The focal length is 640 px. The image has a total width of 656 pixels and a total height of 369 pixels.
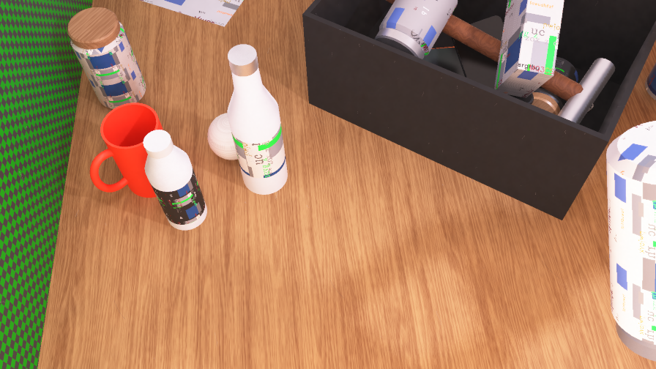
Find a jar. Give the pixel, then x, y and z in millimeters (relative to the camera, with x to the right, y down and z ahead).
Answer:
(415, 25), at (106, -193, 780)

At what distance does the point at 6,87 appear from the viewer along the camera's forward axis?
71.8 cm

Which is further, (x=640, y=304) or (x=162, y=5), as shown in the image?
(x=162, y=5)

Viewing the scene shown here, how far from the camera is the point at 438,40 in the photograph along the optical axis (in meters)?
0.985

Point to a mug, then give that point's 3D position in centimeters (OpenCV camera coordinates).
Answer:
(128, 159), at (-24.0, -3.0, 77.4)

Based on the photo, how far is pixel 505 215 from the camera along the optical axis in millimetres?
824

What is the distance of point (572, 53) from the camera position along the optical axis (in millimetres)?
933

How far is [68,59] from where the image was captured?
91.8cm

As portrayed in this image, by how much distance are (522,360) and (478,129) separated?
0.887 ft

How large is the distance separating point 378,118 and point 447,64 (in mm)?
128

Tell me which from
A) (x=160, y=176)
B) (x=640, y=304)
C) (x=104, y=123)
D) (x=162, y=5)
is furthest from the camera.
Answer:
(x=162, y=5)

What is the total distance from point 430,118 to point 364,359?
0.997 feet

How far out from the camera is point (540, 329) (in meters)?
0.743

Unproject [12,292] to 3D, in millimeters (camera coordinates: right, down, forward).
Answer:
(-337, 115, 687)

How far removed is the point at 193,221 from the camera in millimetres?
811

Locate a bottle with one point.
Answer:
(255, 125)

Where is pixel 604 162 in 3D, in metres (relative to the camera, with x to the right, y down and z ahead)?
(0.371, -0.030, 0.864)

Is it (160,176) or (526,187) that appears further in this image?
(526,187)

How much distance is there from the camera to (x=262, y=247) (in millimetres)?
808

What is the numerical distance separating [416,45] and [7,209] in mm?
501
